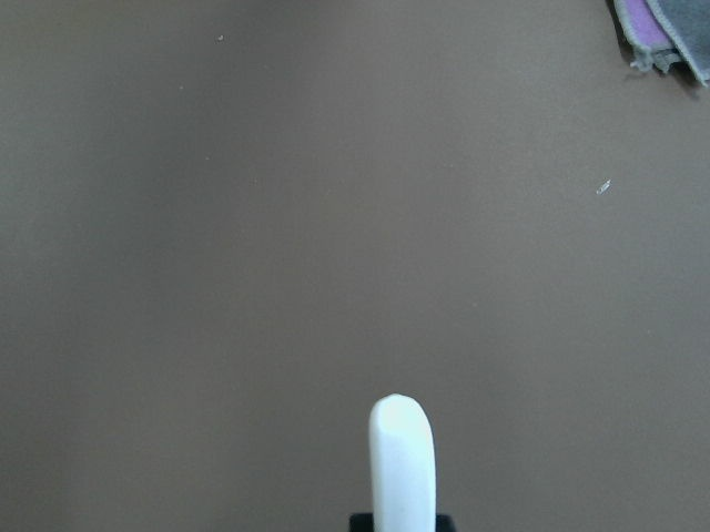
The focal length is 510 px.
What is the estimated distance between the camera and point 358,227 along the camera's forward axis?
301 millimetres

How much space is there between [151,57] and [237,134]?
0.317 ft

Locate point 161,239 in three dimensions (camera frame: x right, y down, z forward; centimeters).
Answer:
(-12.1, -1.5, 31.9)

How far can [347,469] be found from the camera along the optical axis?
0.26 m

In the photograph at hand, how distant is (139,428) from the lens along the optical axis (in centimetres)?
28.7

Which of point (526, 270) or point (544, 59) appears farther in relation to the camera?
point (544, 59)

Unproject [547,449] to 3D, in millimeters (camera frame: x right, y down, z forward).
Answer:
(95, 92, 254)

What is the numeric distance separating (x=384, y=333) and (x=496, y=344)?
0.06m

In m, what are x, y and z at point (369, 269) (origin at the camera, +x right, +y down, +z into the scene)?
(0.008, 0.003, 0.293)

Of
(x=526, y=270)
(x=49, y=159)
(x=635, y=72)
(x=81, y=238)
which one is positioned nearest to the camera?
(x=526, y=270)

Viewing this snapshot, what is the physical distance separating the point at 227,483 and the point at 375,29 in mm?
292

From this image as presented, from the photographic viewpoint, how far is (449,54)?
0.33 meters

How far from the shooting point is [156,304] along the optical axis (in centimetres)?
30.7

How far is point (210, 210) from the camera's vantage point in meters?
0.32

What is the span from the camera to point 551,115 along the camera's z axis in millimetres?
304

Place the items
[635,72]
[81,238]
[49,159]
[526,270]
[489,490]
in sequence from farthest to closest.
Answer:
[49,159] → [81,238] → [635,72] → [526,270] → [489,490]

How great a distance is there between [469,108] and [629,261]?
12.7 centimetres

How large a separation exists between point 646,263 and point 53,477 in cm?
34.5

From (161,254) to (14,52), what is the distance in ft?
0.71

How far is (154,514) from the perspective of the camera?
0.893 ft

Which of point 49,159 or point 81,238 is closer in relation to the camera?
point 81,238

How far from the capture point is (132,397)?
0.29 m

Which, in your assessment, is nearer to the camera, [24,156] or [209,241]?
[209,241]
